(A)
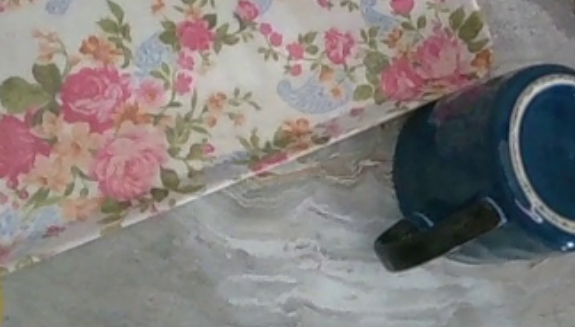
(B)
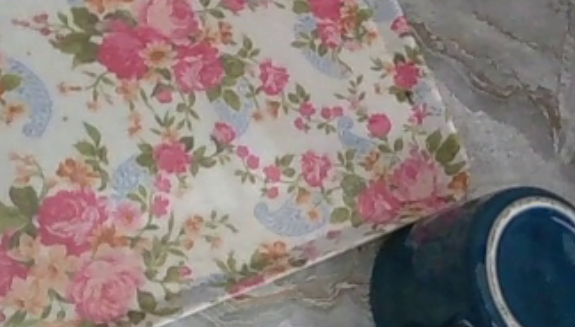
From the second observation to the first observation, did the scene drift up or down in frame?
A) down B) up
B) up
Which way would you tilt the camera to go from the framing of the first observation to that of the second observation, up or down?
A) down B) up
B) up
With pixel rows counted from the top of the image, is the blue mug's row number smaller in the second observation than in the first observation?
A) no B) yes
A) no
